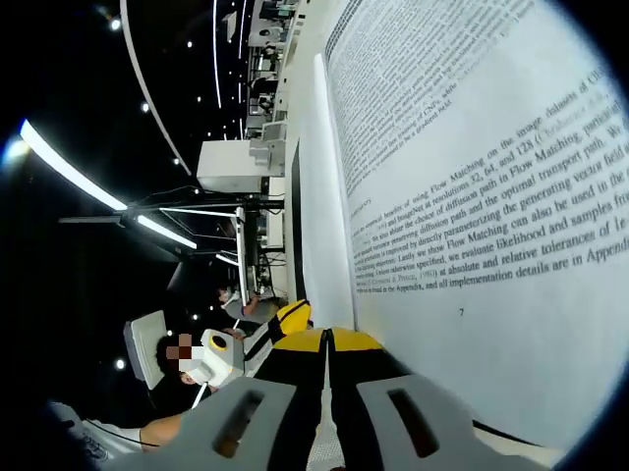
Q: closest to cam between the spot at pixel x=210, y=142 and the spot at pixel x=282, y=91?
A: The spot at pixel x=282, y=91 is the nearer one.
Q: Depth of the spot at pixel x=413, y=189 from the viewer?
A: 61mm, roughly.
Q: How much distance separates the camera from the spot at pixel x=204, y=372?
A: 193mm from the camera.
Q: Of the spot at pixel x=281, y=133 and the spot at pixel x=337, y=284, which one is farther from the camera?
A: The spot at pixel x=281, y=133 is further.
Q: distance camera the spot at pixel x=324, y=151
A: That's 149mm.
